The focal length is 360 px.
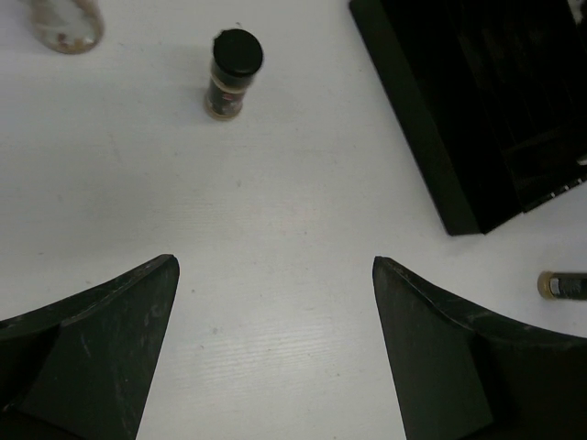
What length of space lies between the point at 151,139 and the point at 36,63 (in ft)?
0.402

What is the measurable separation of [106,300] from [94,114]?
1.022 feet

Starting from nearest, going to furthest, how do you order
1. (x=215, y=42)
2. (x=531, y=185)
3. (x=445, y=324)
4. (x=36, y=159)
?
(x=445, y=324) → (x=215, y=42) → (x=36, y=159) → (x=531, y=185)

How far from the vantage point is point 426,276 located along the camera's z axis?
436 mm

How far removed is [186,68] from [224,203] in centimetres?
14.8

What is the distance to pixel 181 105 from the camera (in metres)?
0.369

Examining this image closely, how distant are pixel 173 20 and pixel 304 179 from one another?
0.217 meters

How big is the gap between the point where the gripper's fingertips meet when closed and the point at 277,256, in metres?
0.235

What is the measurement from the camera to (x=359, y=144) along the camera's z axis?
0.426m

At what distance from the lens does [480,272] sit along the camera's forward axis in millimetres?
460

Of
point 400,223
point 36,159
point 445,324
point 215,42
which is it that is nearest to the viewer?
point 445,324

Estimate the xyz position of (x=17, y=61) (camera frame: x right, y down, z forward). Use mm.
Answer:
(-249, -149, 329)

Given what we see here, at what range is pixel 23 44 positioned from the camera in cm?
33.2

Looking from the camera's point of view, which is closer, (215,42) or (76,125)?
(215,42)

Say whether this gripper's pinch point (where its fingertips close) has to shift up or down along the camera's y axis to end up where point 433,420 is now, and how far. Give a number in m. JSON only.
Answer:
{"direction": "down", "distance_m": 0.033}

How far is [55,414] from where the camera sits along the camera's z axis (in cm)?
7.4

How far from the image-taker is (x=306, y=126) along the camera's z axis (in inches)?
16.08

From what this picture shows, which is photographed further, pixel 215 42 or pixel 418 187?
pixel 418 187

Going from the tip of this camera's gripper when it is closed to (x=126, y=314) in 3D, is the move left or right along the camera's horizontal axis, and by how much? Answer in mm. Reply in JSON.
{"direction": "left", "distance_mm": 42}

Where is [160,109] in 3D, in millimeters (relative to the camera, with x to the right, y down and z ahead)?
(-127, -115, 363)

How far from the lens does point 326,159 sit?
1.350ft

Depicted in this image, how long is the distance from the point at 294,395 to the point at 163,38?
0.396 metres

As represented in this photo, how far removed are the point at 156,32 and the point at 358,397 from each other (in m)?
0.445

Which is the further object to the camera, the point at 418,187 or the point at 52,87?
the point at 418,187

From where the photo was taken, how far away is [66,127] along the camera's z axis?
1.102 ft

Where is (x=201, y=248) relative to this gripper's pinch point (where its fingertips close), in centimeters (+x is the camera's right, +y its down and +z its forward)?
(-8.0, 0.9, 21.2)

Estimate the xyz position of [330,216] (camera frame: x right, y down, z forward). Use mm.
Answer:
(49, -8, 406)
